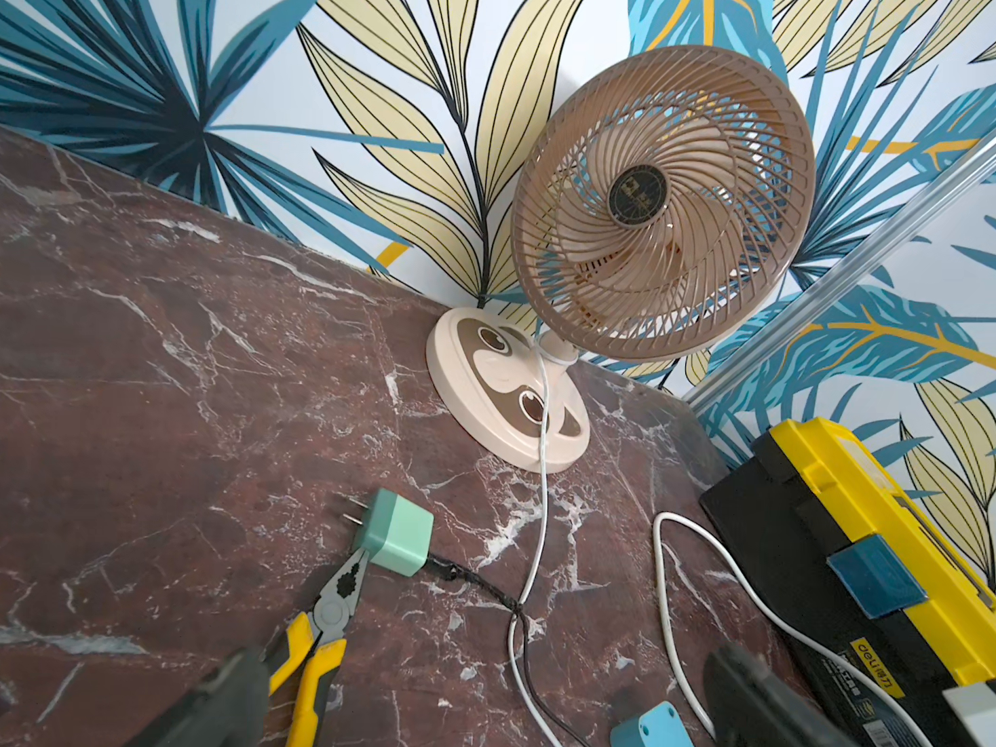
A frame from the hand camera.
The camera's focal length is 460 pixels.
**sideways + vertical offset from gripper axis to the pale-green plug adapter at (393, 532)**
left by 6.0 cm; down by 11.8 cm

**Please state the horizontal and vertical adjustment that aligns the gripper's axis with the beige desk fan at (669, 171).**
right by 14.6 cm; up by 8.0 cm

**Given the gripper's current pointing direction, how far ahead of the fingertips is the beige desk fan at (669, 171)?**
about 33.7 cm

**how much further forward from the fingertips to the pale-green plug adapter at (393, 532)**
about 17.0 cm

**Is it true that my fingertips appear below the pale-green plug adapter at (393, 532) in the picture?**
yes

